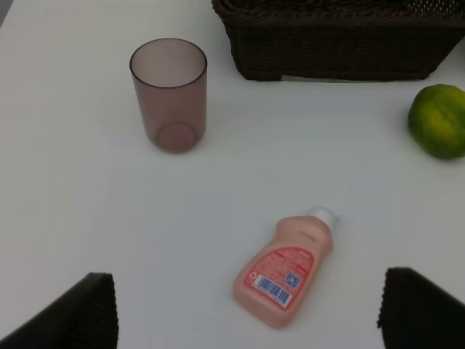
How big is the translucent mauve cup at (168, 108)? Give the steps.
True size ~ 11.1 cm
Opposite edges: (168, 38), (168, 151)
Apparent size = 151 - 38 = 113 px
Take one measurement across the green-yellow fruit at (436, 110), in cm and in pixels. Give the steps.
True size ~ 7.5 cm
Opposite edges: (436, 85), (436, 156)
Apparent size = 156 - 85 = 71 px
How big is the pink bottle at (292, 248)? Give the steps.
True size ~ 11.4 cm
Opposite edges: (255, 315), (316, 207)
Apparent size = sqrt((316 - 255)**2 + (315 - 207)**2) = 124 px
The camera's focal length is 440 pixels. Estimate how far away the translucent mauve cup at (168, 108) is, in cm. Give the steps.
Distance = focal length * true size / apparent size = 440 * 11.1 / 113 = 43.2 cm
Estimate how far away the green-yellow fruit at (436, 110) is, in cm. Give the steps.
Distance = focal length * true size / apparent size = 440 * 7.5 / 71 = 46.5 cm
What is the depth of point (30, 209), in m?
0.417
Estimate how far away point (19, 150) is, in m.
0.455
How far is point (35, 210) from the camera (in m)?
0.416
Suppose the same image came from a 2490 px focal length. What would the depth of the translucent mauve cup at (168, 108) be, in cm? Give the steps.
Distance = focal length * true size / apparent size = 2490 * 11.1 / 113 = 244.6 cm
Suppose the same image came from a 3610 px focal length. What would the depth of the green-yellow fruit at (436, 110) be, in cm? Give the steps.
Distance = focal length * true size / apparent size = 3610 * 7.5 / 71 = 381.3 cm
